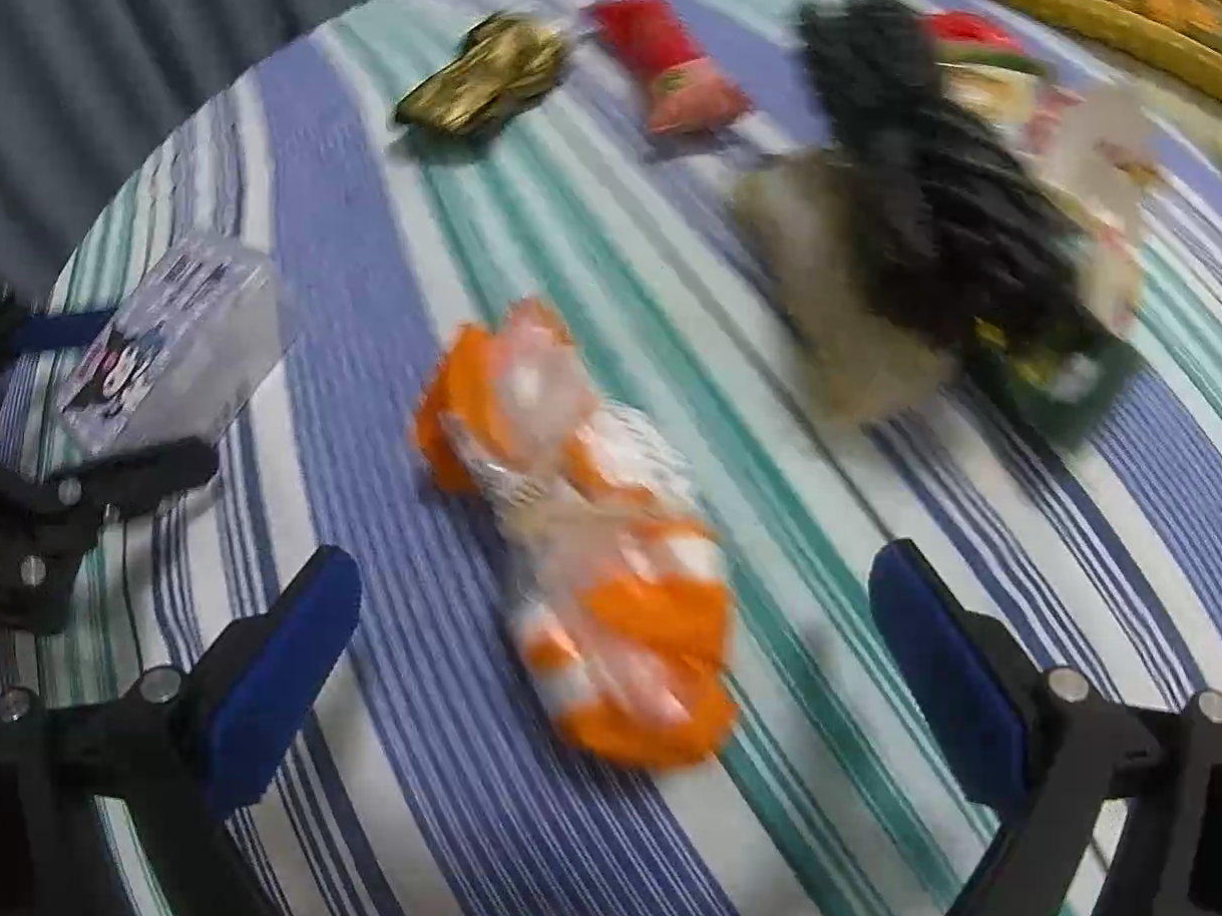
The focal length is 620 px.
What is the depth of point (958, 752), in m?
0.069
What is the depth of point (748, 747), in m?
0.117
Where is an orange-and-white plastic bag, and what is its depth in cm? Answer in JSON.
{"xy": [620, 609], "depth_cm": 10.6}
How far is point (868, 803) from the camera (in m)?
0.106
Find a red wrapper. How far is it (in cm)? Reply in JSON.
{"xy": [692, 94], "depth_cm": 20.8}
